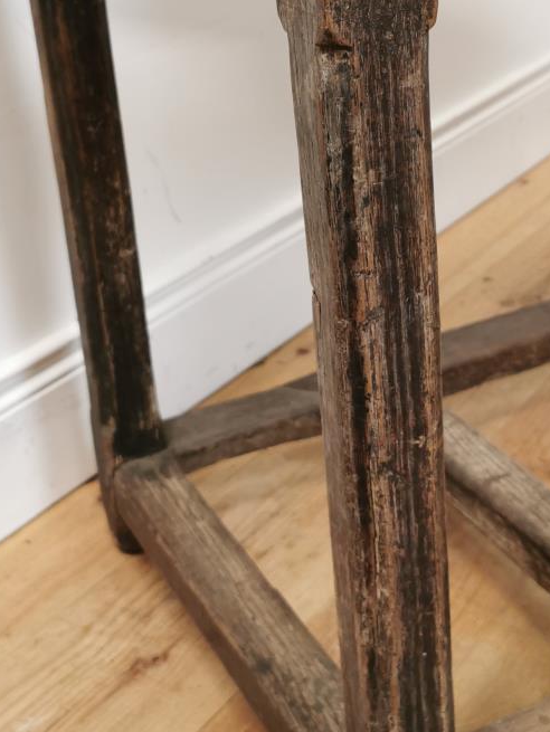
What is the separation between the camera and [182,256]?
55.1 inches

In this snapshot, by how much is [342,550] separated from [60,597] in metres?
0.53

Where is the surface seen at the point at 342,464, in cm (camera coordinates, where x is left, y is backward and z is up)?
(-4, -68, -5)

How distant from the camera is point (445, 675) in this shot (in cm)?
75

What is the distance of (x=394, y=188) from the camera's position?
0.62 meters

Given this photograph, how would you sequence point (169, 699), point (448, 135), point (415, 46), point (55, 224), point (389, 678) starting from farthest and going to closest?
point (448, 135)
point (55, 224)
point (169, 699)
point (389, 678)
point (415, 46)

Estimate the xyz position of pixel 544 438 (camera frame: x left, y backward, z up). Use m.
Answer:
(-0.28, -1.33, -0.07)

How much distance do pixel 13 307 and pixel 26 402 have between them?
0.09m

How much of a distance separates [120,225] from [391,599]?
0.50 metres

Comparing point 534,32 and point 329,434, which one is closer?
point 329,434

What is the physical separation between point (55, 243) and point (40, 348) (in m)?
0.10

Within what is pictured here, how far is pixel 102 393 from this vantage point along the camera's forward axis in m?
1.16

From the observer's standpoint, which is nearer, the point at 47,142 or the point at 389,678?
the point at 389,678

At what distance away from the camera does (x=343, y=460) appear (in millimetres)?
679

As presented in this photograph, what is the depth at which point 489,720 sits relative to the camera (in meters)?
0.99

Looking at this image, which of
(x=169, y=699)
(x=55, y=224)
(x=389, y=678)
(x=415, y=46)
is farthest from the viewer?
(x=55, y=224)

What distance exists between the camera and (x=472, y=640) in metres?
1.07

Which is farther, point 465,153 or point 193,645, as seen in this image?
point 465,153

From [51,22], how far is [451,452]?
48 cm

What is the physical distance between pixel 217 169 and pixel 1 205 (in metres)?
0.29

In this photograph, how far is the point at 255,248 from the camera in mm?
1481

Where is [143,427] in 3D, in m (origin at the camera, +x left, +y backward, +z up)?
(0.12, -1.18, -0.05)

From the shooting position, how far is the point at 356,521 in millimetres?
688
